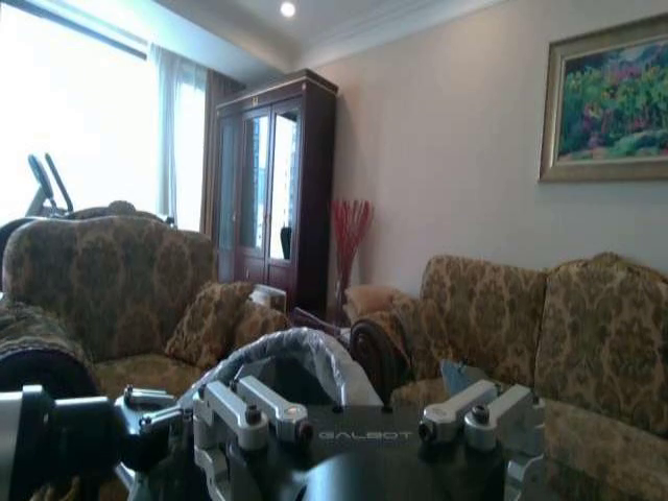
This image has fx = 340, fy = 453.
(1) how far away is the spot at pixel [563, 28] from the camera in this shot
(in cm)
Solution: approximately 213.0 cm
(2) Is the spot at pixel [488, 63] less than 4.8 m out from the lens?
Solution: yes
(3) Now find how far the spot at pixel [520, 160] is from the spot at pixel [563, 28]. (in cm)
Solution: approximately 64.1 cm
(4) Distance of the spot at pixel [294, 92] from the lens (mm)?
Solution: approximately 3131 mm
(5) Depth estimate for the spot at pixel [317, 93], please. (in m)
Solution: approximately 3.156 m
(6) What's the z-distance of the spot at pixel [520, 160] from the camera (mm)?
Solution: approximately 2285 mm
